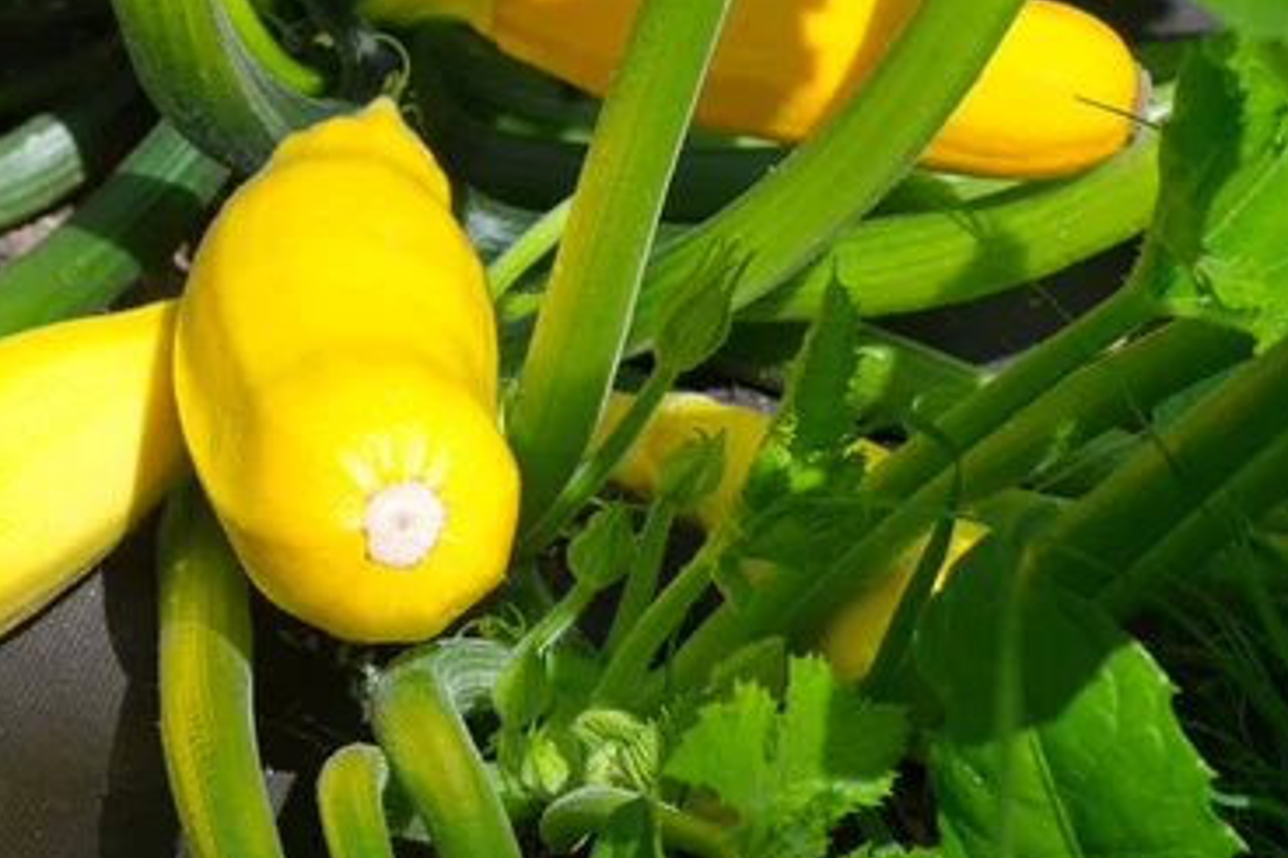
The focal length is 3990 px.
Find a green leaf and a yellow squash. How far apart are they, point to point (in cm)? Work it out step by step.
Green leaf: at (1237, 201), depth: about 78.2 cm
Yellow squash: at (778, 43), depth: about 101.3 cm
Gap across the image: about 7.6 cm
Depth gap = 101.3 - 78.2 = 23.1 cm
Distance = sqrt(gap across the image^2 + depth gap^2) = sqrt(7.6^2 + 23.1^2) = 24.3 cm
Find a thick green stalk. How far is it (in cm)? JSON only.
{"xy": [943, 243], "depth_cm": 101.6}
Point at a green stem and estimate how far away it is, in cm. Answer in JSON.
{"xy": [978, 457], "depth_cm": 84.6}
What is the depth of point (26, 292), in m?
1.019
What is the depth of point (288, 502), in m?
0.860
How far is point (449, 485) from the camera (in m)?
0.854
